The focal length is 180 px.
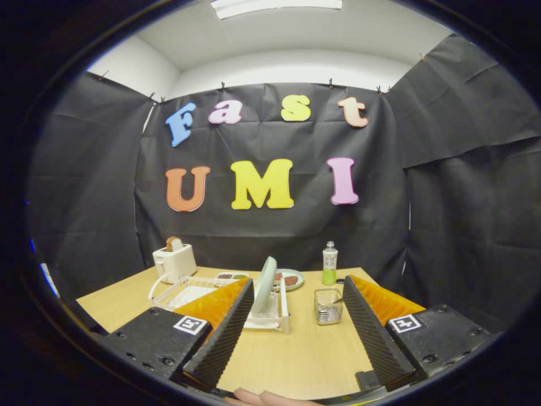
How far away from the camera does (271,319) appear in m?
0.35

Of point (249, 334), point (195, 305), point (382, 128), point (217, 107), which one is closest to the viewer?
point (195, 305)

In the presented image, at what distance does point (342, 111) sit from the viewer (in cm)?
99.6

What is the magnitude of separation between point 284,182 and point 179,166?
686mm

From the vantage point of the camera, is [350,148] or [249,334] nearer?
[249,334]

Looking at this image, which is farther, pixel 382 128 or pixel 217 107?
pixel 217 107

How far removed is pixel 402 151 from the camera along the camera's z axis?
87.4 centimetres

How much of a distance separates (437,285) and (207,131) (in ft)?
5.42

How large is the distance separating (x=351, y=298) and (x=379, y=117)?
1297mm

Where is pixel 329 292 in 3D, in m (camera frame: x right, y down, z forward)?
(0.154, 0.286, 0.427)

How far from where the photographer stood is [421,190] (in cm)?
72.9

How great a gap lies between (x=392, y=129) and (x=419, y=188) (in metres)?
0.51

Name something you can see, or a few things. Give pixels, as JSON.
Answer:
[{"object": "dish rack", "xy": [193, 295]}, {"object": "table", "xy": [300, 349]}]

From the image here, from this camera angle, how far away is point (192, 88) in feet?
3.67

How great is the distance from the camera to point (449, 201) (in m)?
0.51

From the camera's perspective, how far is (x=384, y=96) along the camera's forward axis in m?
0.94

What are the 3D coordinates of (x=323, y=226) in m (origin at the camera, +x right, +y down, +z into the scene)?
(0.282, 0.145, 0.944)

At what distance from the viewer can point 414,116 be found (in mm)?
687
